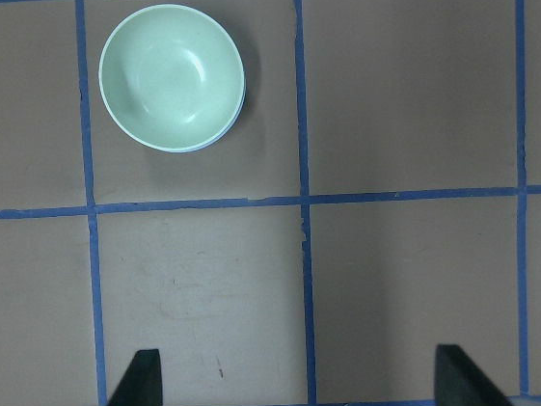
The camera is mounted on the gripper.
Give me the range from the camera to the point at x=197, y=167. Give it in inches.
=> Maybe 19.8 in.
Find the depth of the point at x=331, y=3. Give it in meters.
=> Its depth is about 0.490 m.
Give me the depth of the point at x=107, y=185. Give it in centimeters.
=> It's about 50.4 cm away.
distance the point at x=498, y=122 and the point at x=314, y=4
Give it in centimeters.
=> ~24.0 cm
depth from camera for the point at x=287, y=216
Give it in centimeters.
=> I'd estimate 50.4 cm.
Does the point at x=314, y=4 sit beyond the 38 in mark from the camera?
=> nope
